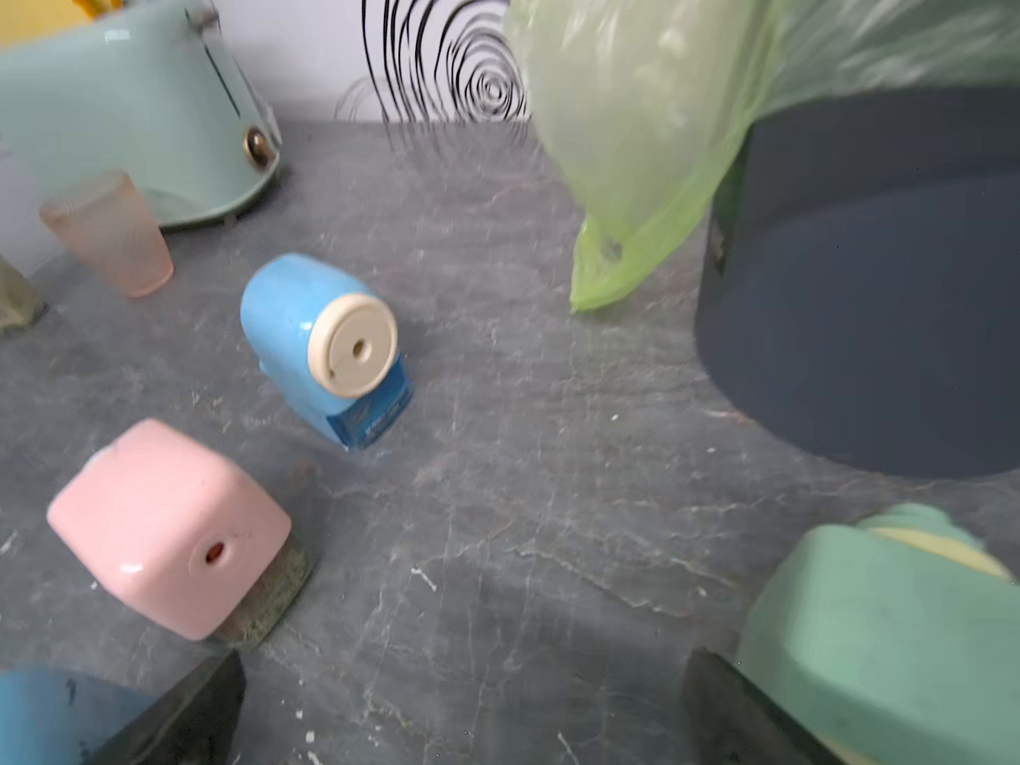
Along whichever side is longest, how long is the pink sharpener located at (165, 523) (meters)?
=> It's 0.079 m long.
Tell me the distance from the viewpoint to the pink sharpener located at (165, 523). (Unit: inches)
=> Somewhere near 6.2 in.
